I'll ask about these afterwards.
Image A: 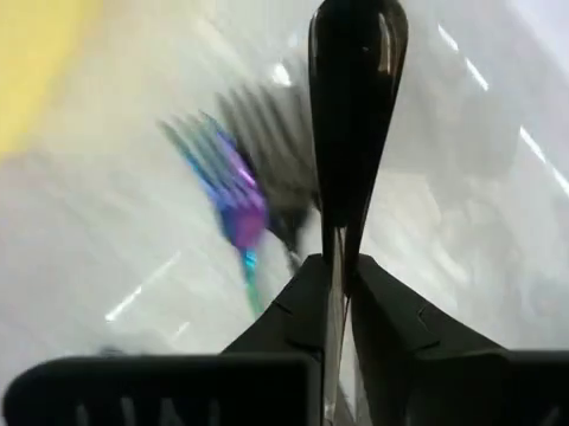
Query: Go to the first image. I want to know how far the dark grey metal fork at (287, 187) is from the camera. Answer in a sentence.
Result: The dark grey metal fork at (287, 187) lies at roughly 16.9 cm from the camera.
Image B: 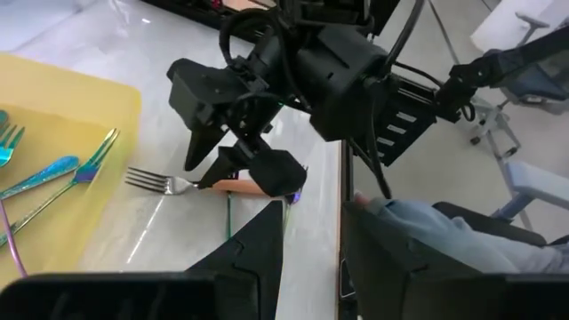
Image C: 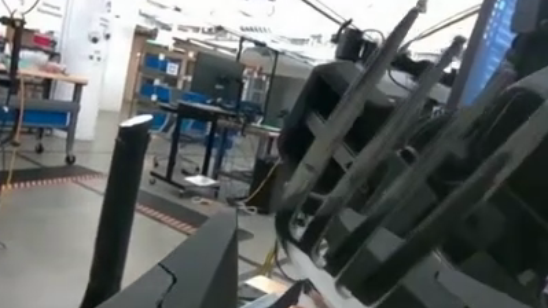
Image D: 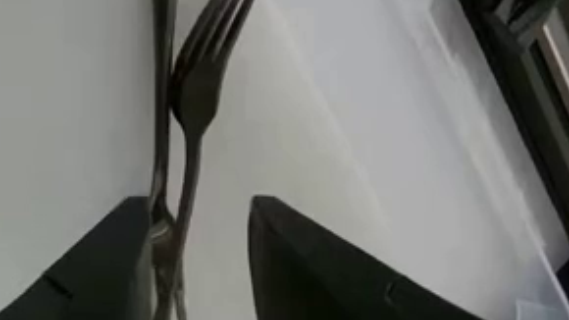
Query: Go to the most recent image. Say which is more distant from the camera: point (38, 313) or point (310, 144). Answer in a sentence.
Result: When point (38, 313) and point (310, 144) are compared by camera distance, the farther is point (310, 144).
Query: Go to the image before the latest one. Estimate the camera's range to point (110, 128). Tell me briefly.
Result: The camera is separated from point (110, 128) by 565.5 cm.
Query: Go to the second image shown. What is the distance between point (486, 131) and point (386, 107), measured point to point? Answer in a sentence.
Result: In the real scene, point (486, 131) and point (386, 107) are separated by 192.2 cm, point to point.
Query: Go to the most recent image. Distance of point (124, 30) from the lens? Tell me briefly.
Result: The distance between the lens and point (124, 30) is 22.5 cm.
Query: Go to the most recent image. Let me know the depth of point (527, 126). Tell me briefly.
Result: Along the camera's viewing axis, point (527, 126) is 32.5 cm out.
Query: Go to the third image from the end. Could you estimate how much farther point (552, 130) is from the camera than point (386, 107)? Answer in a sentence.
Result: The depth offset of point (552, 130) relative to point (386, 107) is 172.7 cm.
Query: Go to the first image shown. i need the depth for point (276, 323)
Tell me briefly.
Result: The z-distance from the camera to point (276, 323) is 6.8 cm.
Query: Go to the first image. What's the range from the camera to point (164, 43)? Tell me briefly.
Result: Point (164, 43) sits 15.9 cm from the camera.
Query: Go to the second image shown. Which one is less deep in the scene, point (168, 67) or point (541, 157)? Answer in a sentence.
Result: When point (168, 67) and point (541, 157) are compared by distance to the camera, the closer is point (168, 67).
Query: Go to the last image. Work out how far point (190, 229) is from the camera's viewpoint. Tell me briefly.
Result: Point (190, 229) has a depth from the camera of 24.3 cm.
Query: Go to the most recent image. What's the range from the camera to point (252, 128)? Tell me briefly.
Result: The camera's distance to point (252, 128) comes out to 25.4 cm.
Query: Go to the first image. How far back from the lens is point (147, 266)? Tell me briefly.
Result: The camera sees point (147, 266) at a depth of 20.5 cm.
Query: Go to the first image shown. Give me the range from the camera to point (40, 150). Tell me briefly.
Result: Point (40, 150) has a depth from the camera of 19.3 cm.
